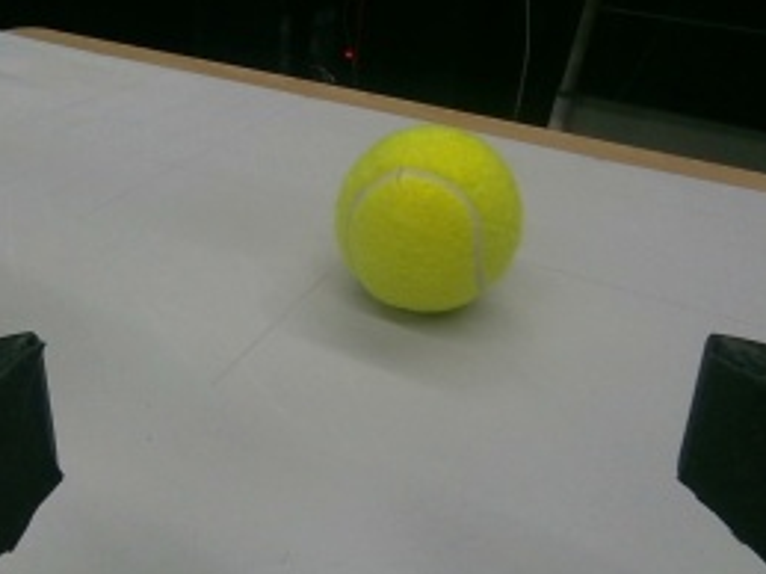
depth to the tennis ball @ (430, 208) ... 8.1 in
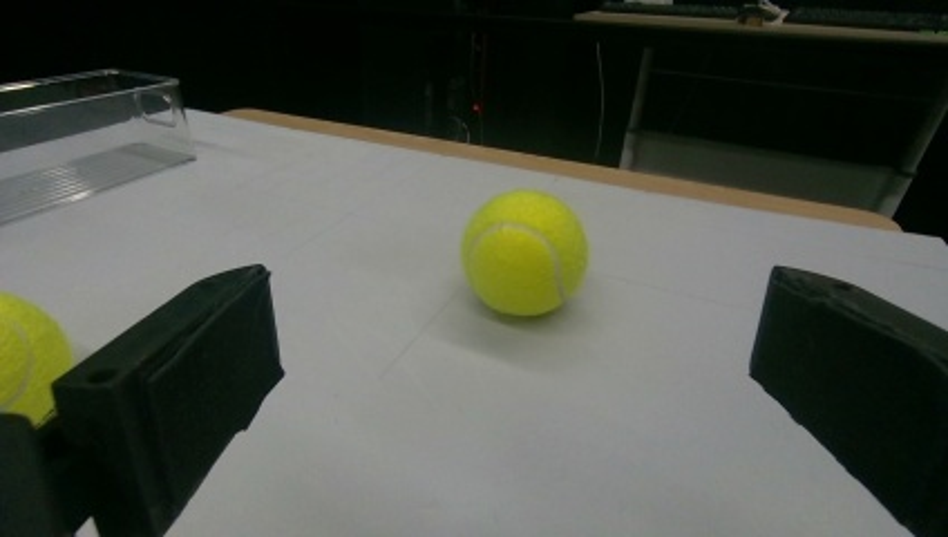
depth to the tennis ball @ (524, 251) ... 9.1 in
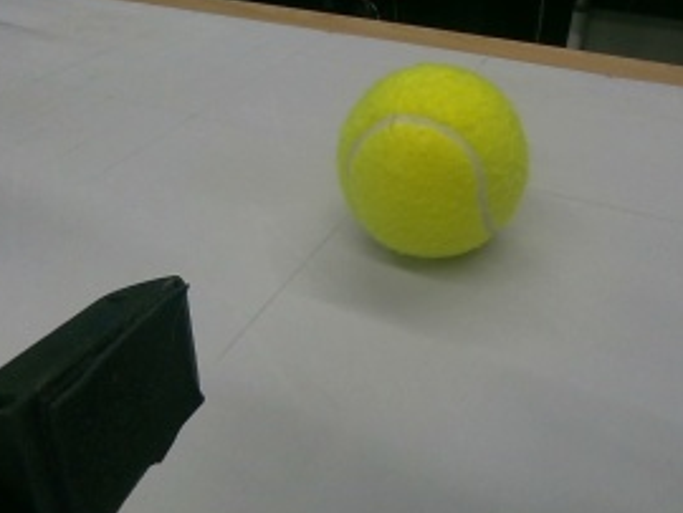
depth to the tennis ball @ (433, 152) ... 6.5 in
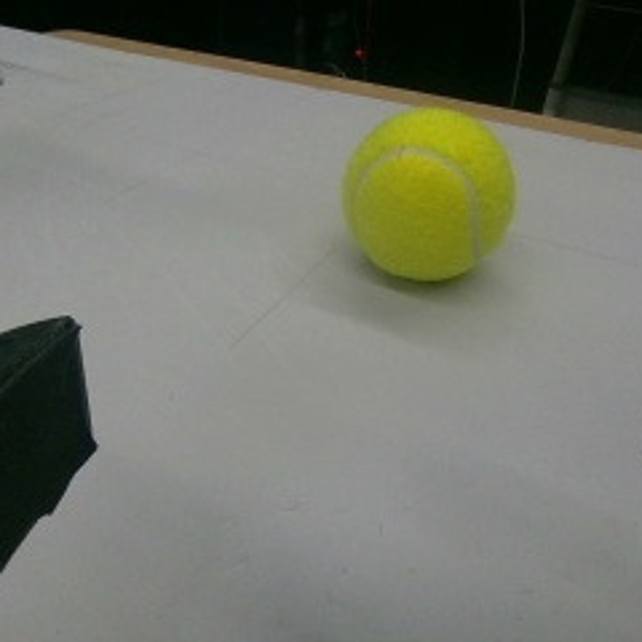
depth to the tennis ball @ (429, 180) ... 7.9 in
